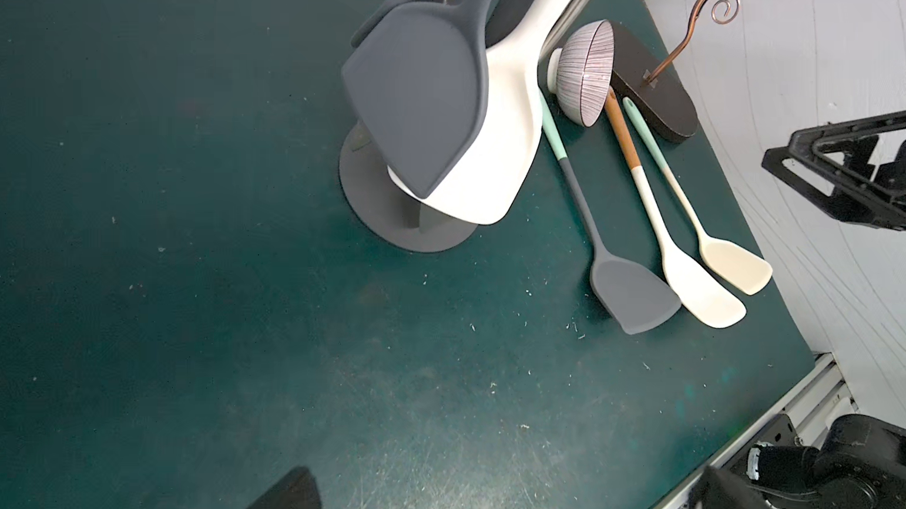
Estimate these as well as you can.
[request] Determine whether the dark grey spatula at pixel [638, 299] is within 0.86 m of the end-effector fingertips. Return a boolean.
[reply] True
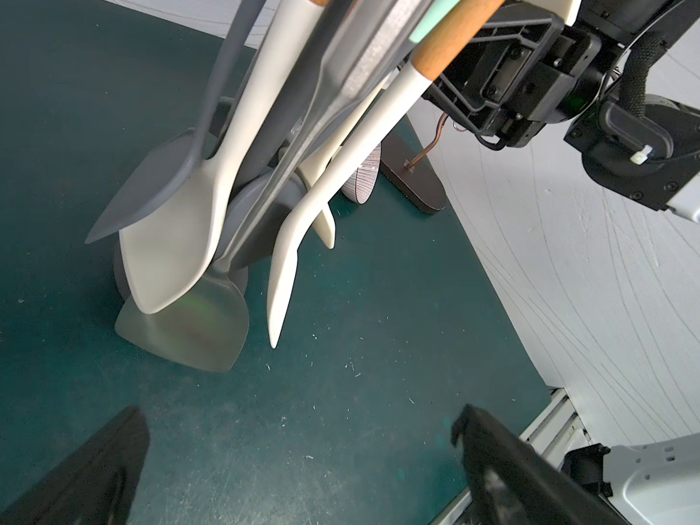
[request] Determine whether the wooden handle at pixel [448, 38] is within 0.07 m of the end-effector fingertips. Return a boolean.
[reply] False
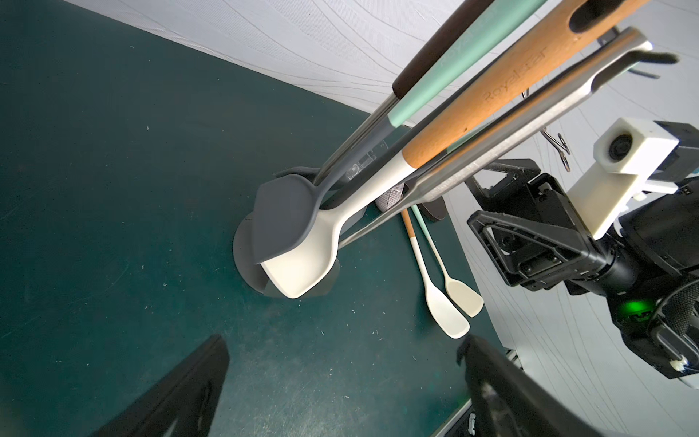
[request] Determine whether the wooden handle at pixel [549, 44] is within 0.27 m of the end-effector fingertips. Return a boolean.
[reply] True
